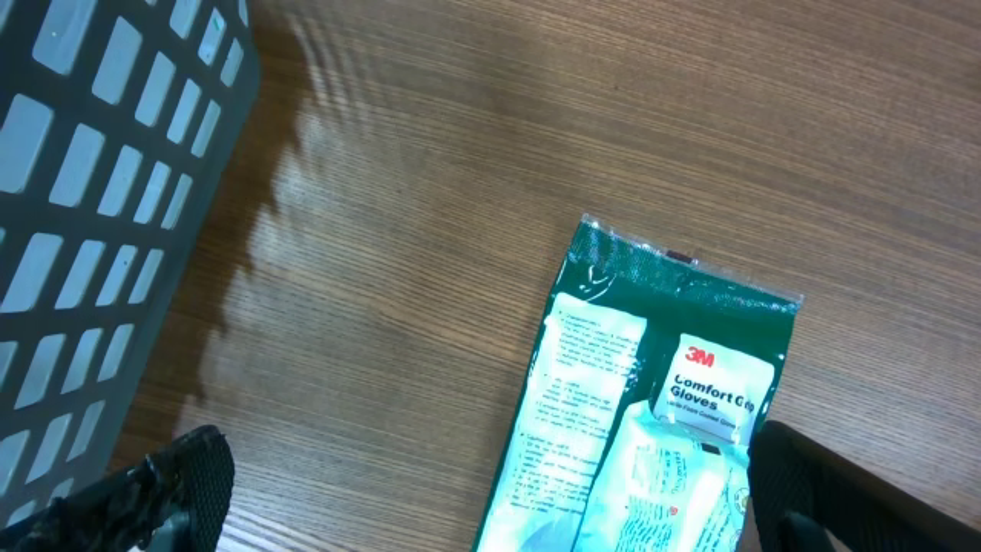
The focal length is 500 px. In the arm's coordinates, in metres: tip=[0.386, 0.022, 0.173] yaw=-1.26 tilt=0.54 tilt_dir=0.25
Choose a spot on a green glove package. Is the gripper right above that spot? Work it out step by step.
Green glove package: pixel (655, 367)
Going straight down, the gripper lands at: (477, 365)
Error right in the image ≈ 0.096 m
Error up in the image ≈ 0.001 m
Image right, in the arm's axes = (cos(yaw), sin(yaw)) = (cos(-1.26), sin(-1.26)) = (0.306, -0.952)
Image up, in the arm's axes = (-sin(yaw), cos(yaw)) = (0.952, 0.306)
Move = error right × image right + error up × image up = 0.096 × (0.306, -0.952) + 0.001 × (0.952, 0.306) = (0.030, -0.091) m
New position = tip + move = (0.386, 0.022) + (0.030, -0.091) = (0.416, -0.069) m
Distance to move = √(0.030² + (-0.091)²) = 0.096 m
Lined up (within 0.02 m)? 0.096 ≥ 0.02, so no
